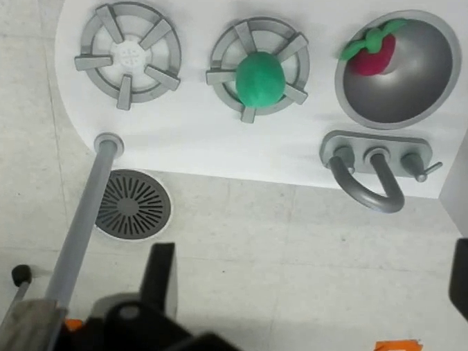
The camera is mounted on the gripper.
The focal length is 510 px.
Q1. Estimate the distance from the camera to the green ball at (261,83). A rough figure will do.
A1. 63 centimetres

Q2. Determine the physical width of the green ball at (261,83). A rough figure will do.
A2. 6 centimetres

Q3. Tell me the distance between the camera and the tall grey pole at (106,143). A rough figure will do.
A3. 76 centimetres

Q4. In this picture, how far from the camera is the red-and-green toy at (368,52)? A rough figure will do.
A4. 67 centimetres

